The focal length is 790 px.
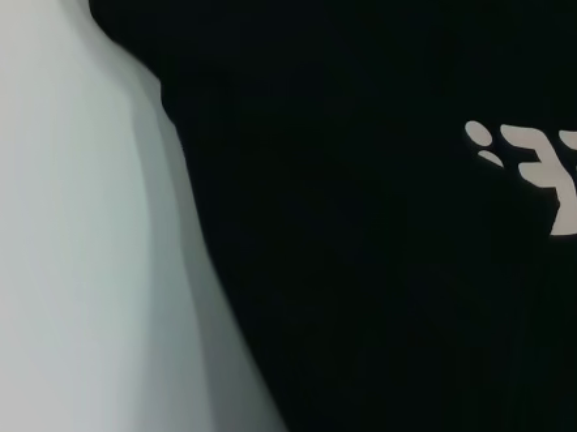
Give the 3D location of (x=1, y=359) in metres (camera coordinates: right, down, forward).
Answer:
(-0.074, 0.037, 0.200)

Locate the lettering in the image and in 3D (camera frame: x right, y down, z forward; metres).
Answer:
(567, 184), at (0.122, -0.014, 0.364)

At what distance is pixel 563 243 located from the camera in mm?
341

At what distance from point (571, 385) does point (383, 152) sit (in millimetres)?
109

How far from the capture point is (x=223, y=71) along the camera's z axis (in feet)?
0.912

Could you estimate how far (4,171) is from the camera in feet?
0.744

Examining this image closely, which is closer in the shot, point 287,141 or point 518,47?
point 287,141

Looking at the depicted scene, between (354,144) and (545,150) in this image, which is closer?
(354,144)

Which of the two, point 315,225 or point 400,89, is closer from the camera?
point 315,225

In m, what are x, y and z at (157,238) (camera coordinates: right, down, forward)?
(-0.040, 0.007, 0.243)

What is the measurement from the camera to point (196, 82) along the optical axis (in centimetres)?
27.2

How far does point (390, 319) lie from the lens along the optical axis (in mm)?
260

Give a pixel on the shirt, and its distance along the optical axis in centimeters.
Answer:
(410, 321), 26.4 centimeters

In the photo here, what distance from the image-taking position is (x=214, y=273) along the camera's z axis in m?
0.248

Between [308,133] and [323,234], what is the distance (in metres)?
0.041

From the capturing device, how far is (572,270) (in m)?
0.335

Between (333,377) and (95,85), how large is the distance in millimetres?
121

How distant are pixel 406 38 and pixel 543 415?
167mm

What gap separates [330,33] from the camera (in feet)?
1.061
